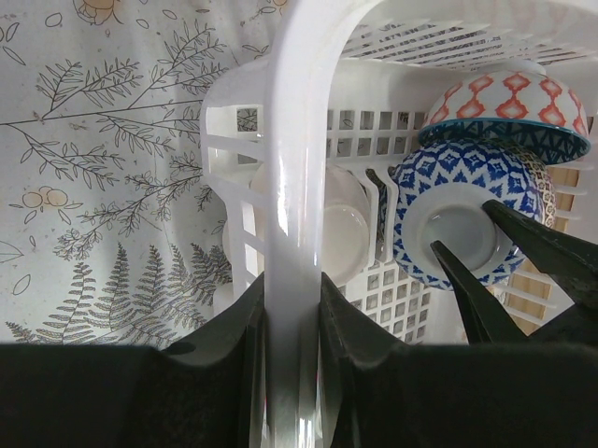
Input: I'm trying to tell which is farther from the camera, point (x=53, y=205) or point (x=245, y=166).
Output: Point (x=245, y=166)
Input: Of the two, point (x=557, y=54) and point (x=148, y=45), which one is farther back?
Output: Point (x=557, y=54)
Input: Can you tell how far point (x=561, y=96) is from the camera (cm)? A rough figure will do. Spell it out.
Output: Twenty-two centimetres
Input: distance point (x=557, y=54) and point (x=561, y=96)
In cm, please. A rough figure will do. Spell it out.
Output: Three centimetres
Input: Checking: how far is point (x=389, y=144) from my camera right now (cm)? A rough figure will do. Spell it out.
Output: Twenty-nine centimetres
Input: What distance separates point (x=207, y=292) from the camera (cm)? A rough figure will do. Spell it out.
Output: Twenty-five centimetres
